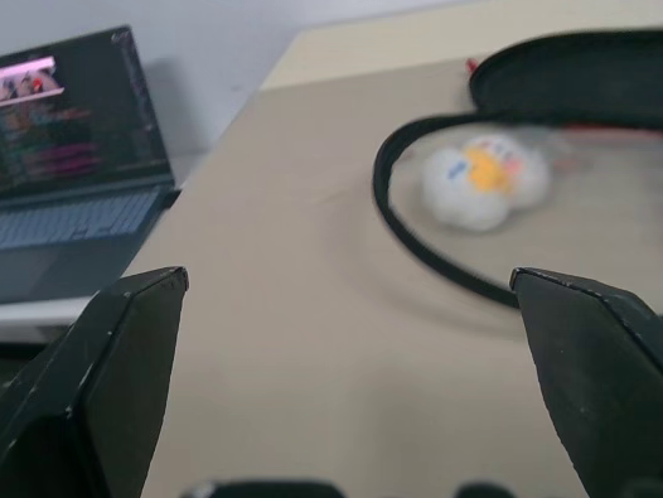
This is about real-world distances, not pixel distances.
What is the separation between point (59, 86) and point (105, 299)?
844mm

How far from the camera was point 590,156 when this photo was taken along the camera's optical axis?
0.311 metres

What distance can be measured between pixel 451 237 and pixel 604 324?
0.691ft

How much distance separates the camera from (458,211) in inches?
10.79

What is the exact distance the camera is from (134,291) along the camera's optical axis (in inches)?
3.02

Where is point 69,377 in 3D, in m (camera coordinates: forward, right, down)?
(0.060, -0.032, 0.016)

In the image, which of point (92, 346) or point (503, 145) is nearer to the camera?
point (92, 346)

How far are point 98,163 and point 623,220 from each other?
0.781 metres

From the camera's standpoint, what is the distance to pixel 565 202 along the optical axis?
0.284m

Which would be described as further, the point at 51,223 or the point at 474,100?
the point at 51,223

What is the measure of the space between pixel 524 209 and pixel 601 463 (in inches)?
9.01

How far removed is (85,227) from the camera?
754 mm

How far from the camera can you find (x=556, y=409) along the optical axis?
0.289ft

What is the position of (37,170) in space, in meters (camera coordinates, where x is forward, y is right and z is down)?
(0.853, -0.519, -0.138)

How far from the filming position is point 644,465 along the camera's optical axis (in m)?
0.067

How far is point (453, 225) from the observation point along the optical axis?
284 mm

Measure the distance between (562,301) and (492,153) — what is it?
7.84 inches

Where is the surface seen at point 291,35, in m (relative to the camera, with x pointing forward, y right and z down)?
(0.739, -0.060, -0.319)

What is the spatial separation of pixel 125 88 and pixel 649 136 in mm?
697

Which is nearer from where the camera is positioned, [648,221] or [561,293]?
[561,293]

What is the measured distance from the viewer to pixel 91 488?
61 millimetres

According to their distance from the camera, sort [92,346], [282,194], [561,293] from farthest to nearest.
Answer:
[282,194] > [561,293] > [92,346]

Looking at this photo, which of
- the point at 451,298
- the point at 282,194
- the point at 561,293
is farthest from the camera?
the point at 282,194
